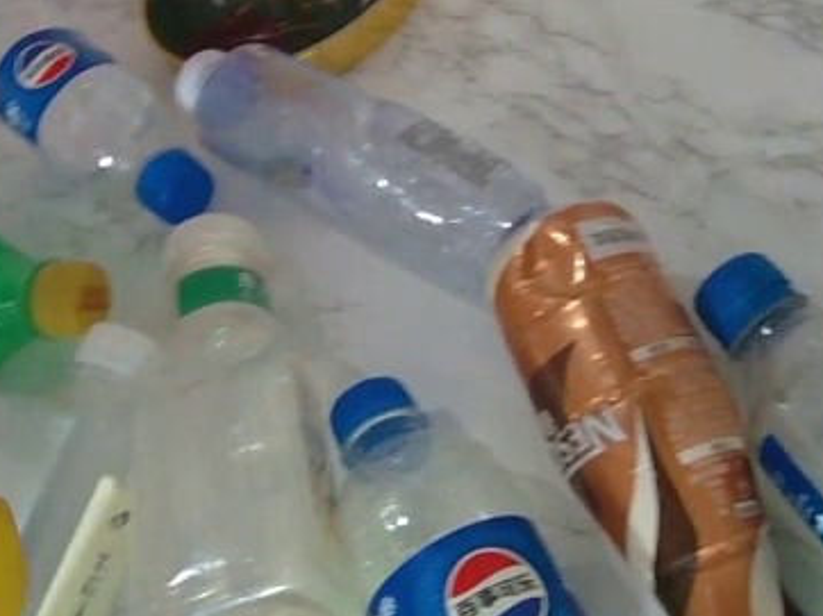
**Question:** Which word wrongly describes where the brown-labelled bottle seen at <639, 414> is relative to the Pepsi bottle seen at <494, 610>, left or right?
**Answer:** left

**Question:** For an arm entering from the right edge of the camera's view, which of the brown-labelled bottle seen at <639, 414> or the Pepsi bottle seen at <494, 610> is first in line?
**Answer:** the brown-labelled bottle

